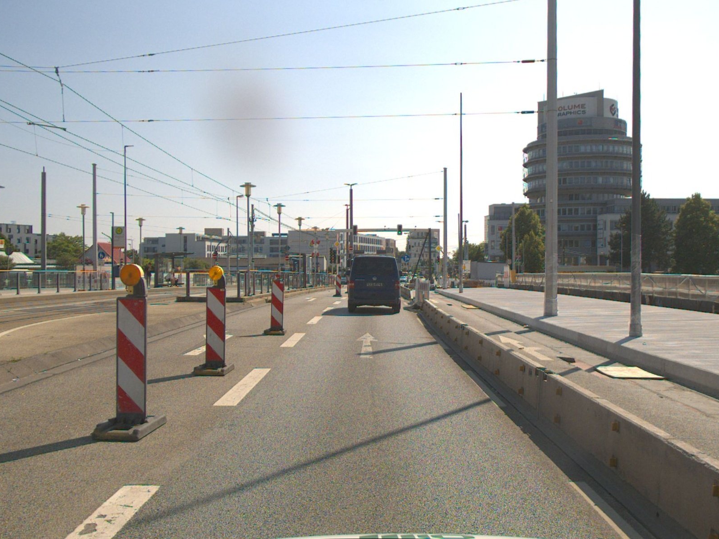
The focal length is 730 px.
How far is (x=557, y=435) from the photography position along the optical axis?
267 inches

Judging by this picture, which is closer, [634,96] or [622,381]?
[622,381]

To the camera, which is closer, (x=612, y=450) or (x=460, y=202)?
(x=612, y=450)

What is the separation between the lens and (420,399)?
8498 millimetres

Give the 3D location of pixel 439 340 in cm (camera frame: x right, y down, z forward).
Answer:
(175, 147, 1583)

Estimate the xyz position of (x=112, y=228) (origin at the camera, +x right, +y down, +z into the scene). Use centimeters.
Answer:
(-1457, -229, 4319)

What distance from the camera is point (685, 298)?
2459 centimetres

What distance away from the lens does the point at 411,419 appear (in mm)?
7406

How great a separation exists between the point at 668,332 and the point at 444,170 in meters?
46.2

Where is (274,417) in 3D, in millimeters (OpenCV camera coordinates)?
(-869, 1436, 7440)

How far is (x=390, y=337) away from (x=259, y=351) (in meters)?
3.86

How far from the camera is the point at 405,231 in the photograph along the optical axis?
76.0m

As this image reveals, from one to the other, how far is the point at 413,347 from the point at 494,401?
5906mm

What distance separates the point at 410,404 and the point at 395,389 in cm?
99

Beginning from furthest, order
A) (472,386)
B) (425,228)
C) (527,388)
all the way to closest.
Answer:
(425,228) > (472,386) > (527,388)

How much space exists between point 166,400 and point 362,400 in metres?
2.26

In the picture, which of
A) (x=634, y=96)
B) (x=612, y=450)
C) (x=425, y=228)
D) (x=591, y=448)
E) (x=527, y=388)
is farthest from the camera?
(x=425, y=228)

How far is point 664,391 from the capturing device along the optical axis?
387 inches

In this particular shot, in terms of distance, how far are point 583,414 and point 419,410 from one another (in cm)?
225

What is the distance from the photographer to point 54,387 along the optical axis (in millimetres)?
9043

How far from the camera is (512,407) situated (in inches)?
316

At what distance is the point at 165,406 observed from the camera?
795 centimetres

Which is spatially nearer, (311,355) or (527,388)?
(527,388)
